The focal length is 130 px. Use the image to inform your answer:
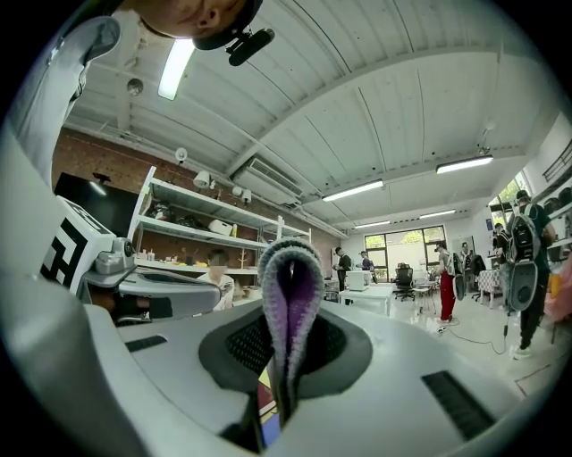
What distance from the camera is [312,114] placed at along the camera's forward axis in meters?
1.48

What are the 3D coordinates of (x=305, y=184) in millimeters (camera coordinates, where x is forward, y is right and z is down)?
(3103, 390, -1064)

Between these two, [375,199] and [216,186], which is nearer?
[216,186]

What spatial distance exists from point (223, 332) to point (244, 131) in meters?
2.08

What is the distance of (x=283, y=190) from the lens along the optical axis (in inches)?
110.48

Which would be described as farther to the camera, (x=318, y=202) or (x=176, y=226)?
(x=318, y=202)

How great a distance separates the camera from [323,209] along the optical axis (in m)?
4.37

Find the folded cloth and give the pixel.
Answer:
[289,294]

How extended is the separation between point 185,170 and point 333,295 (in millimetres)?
3745

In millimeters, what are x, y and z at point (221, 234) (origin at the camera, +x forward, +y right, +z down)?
(1687, -906, 74)

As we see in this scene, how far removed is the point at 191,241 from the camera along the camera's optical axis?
1.86 m

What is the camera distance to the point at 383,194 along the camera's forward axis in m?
3.09

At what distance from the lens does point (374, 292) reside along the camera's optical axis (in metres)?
1.62

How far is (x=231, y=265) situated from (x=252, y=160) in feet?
6.20

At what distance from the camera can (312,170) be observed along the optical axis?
264.3 centimetres

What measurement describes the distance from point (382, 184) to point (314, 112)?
68.59 inches

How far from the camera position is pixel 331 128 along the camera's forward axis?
1657 millimetres

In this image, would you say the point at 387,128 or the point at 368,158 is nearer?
the point at 387,128
